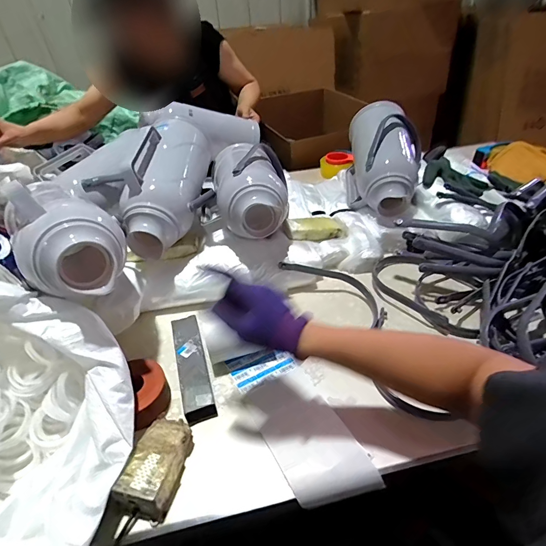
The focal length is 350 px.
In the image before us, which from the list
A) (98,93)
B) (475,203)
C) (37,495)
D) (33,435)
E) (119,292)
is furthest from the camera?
(98,93)

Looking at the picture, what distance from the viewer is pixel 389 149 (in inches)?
33.02

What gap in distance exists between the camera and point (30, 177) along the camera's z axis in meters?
0.76

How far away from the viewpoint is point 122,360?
0.50 metres

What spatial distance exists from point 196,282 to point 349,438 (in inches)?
15.51

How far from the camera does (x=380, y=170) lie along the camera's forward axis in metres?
0.84

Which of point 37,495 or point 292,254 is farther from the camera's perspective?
point 292,254

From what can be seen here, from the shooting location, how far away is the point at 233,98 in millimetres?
1336

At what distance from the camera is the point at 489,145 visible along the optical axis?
115.4cm

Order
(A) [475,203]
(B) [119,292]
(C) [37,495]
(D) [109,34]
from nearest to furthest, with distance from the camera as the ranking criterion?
(C) [37,495], (B) [119,292], (A) [475,203], (D) [109,34]

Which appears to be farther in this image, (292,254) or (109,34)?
(109,34)

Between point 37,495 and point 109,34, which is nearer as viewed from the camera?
point 37,495

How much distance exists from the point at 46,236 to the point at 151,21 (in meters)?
0.89

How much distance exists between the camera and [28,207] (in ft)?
1.54

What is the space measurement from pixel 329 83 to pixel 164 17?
1.24 meters

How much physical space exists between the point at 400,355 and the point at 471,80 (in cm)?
246.2

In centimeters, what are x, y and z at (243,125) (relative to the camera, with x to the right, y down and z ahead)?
(-9.1, -45.4, 107.7)

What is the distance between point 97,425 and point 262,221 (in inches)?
18.03

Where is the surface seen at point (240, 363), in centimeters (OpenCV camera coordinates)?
(-5.7, 15.9, 61.7)

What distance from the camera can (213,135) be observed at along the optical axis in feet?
3.52

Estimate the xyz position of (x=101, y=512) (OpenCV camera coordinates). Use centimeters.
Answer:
(-19.8, 27.7, 41.0)

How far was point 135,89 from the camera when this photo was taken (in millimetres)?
1163

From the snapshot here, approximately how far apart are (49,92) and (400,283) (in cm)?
186.8
